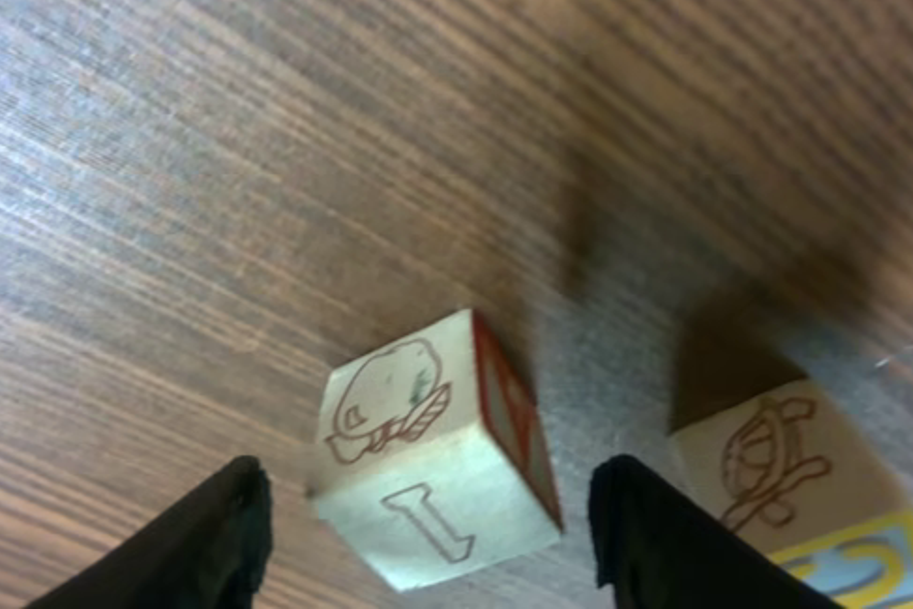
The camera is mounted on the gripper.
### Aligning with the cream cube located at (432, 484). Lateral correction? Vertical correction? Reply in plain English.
Just 0.0 inches to the left and 0.2 inches up.

